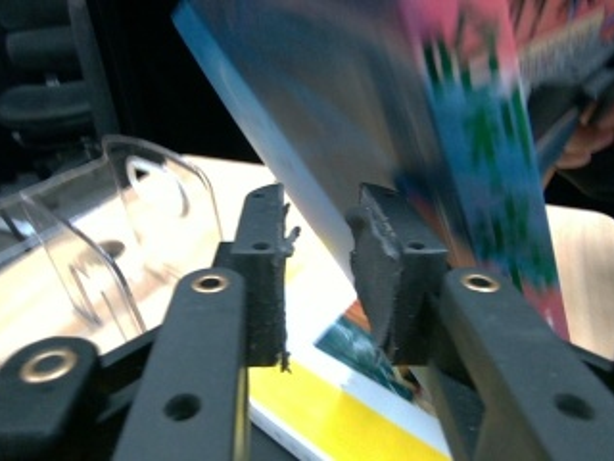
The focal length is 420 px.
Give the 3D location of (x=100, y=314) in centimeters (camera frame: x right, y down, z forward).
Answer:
(-19.1, 7.7, 37.8)

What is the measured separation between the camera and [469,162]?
11.5 cm

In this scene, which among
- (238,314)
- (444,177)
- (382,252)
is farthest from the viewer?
(444,177)

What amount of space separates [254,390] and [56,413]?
0.207 m

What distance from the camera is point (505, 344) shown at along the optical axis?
62mm

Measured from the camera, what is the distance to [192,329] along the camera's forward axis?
63mm

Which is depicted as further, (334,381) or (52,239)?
(52,239)

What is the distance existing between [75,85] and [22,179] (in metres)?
0.607

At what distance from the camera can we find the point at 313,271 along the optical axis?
321 millimetres

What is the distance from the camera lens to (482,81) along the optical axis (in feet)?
0.348

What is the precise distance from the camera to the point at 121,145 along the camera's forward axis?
0.338m

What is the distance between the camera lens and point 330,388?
0.797 ft

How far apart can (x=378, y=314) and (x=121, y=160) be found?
31.6cm

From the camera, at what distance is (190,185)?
0.305 metres

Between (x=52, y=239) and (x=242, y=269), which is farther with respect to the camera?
(x=52, y=239)

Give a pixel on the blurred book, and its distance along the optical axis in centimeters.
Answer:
[482, 125], 11.1 centimeters

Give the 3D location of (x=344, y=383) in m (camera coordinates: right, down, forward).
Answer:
(0.022, 0.090, 0.246)
